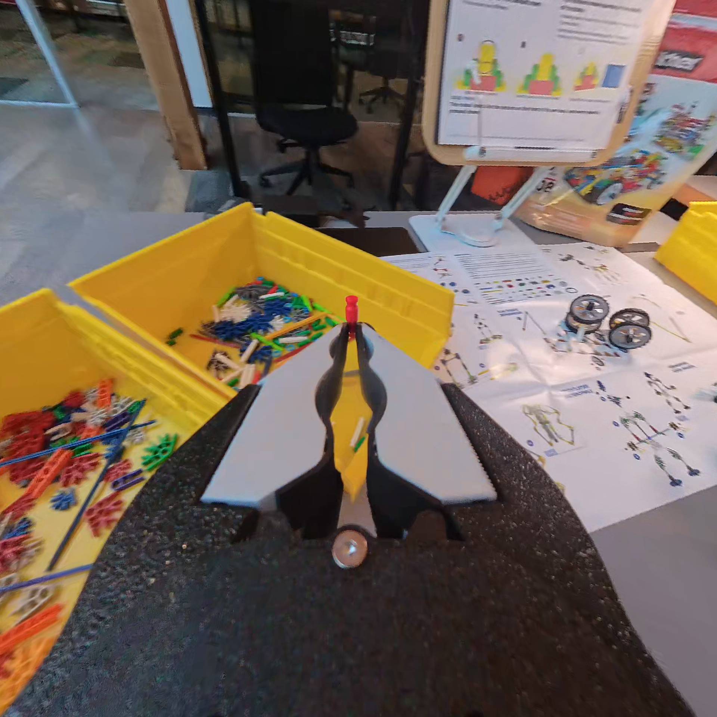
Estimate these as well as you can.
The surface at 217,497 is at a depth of sixty-four millimetres.
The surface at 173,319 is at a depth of three hundred fifty millimetres.
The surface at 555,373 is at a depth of three hundred eighty-six millimetres.
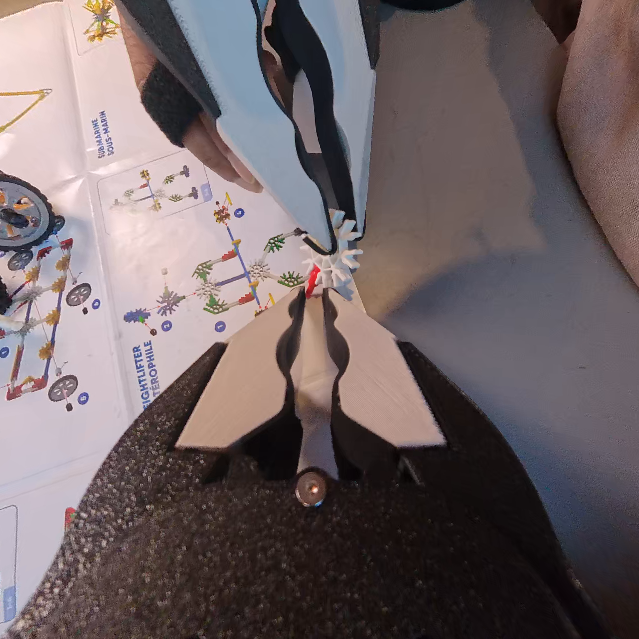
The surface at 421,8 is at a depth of one hundred ninety-one millimetres.
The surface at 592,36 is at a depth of one hundred thirty-three millimetres.
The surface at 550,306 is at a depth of one hundred forty-two millimetres.
